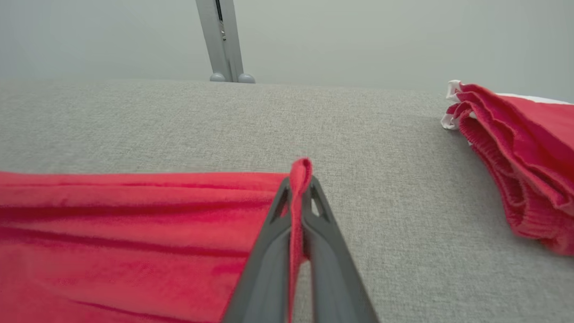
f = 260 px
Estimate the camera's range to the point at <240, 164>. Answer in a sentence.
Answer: From where the picture was taken, the point at <240, 164> is about 20.6 centimeters away.
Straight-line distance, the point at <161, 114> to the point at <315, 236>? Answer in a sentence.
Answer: Measured in 3D, the distance from the point at <161, 114> to the point at <315, 236> is 24.2 centimeters.
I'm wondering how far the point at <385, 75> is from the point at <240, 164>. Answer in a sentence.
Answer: In the real scene, the point at <240, 164> and the point at <385, 75> are separated by 50.0 centimeters, point to point.
